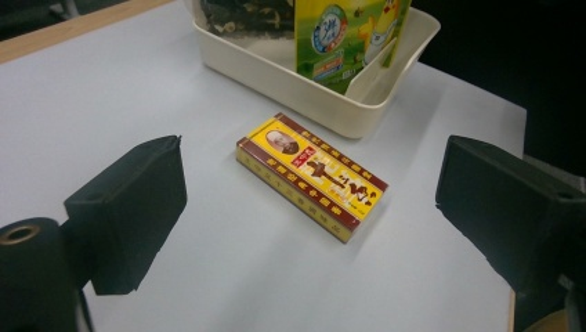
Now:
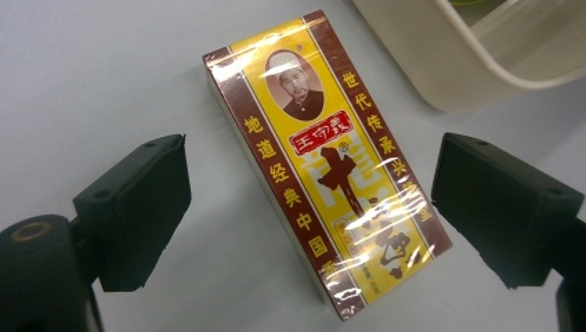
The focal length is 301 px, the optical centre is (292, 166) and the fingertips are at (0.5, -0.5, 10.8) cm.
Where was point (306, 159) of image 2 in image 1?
[301, 168]
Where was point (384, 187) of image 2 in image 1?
[343, 170]
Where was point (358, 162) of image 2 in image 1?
[326, 163]
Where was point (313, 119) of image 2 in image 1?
[297, 153]
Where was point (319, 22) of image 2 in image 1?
[282, 116]
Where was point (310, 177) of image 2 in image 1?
[307, 175]
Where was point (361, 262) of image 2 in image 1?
[348, 202]
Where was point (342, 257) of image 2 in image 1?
[338, 203]
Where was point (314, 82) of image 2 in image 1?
[290, 139]
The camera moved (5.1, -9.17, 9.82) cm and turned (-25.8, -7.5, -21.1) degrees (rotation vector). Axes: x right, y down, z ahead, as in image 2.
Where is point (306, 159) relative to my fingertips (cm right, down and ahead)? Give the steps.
Match in image 1: (301, 168)
Lens distortion: small
With the camera's turn undone = (301, 168) rotated by (25.8, 7.5, 21.1) degrees = (369, 37)
Disparity in y = 37 - 159 = -122 px
Pixels from centre = 37 - 166 = -129 px
Depth = (focal length * move down - pixels from centre * move ahead) / disparity = (301 * (-9.17) - (-129) * 9.82) / (-122) = (-2760.17 - (-1266.78)) / (-122) = -1493.39 / (-122) = 12.2 cm
Right of the camera = (x - centre x) * depth / focal length = (306 - 292) * 12.2 / 301 = 0.6 cm
Down from the camera = (y - centre y) * depth / focal length = (159 - 166) * 12.2 / 301 = -0.3 cm
From the fingertips = (right, down, depth) - fingertips = (0.6, -0.3, 12.2) - (0.5, -0.5, 10.8) = (0.1, 0.2, 1.4) cm
If I closed now, would that point be between the fingertips? maybe
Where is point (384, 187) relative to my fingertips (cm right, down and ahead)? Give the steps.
Match in image 1: (343, 170)
Lens distortion: small
With the camera's turn undone = (343, 170) rotated by (25.8, 7.5, 21.1) degrees = (412, 56)
Disparity in y = 56 - 187 = -131 px
Pixels from centre = 56 - 166 = -110 px
Depth = (focal length * move down - pixels from centre * move ahead) / disparity = (301 * (-9.17) - (-110) * 9.82) / (-131) = (-2760.17 - (-1080.2)) / (-131) = -1679.97 / (-131) = 12.8 cm
Right of the camera = (x - centre x) * depth / focal length = (384 - 292) * 12.8 / 301 = 3.9 cm
Down from the camera = (y - centre y) * depth / focal length = (187 - 166) * 12.8 / 301 = 0.9 cm
From the fingertips = (right, down, depth) - fingertips = (3.9, 0.9, 12.8) - (0.5, -0.5, 10.8) = (3.4, 1.4, 2.0) cm
If I closed now, would that point be between the fingertips? no
